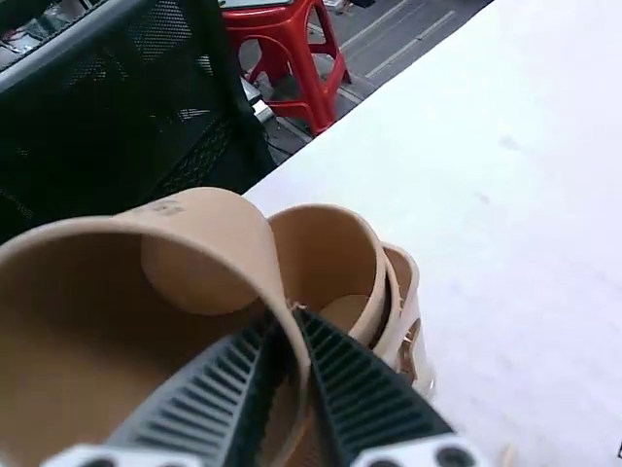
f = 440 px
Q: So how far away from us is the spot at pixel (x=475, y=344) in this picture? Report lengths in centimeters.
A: 29.6 cm.
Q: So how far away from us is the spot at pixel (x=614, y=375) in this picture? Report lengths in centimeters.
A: 27.2 cm.
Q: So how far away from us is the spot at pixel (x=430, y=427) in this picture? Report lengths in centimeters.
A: 8.5 cm.
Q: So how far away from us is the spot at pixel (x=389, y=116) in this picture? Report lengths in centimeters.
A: 38.9 cm.
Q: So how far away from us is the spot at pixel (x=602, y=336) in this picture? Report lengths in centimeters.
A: 28.3 cm.
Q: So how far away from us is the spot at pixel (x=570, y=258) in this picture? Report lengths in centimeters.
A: 30.6 cm.
